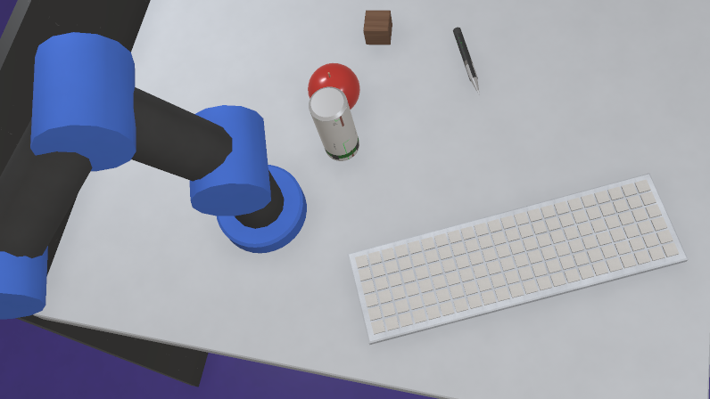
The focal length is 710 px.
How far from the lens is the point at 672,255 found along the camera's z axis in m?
0.93

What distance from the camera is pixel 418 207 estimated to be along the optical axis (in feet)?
3.37

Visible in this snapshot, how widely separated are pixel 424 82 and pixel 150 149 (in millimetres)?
485

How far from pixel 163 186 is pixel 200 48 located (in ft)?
0.82

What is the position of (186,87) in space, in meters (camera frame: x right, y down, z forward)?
(-0.273, -0.182, 1.159)

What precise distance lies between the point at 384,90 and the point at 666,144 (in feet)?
1.37

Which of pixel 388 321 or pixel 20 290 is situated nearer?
pixel 20 290

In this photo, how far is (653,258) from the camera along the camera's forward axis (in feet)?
3.07

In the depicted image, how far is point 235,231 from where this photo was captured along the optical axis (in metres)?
1.01

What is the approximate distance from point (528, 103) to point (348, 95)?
270mm

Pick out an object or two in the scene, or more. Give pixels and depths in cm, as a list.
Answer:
- can [334, 123]: 95.9 cm
- marker [466, 58]: 109.3 cm
- cube [377, 27]: 110.5 cm
- keyboard [514, 258]: 96.2 cm

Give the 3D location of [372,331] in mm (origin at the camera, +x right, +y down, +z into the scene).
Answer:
(23, 177, 953)

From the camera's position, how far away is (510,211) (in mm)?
989

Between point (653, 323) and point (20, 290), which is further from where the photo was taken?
point (653, 323)

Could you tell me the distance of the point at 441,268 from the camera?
3.190ft

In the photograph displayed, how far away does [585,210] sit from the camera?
3.199 feet

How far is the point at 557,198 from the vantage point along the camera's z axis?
3.241 ft
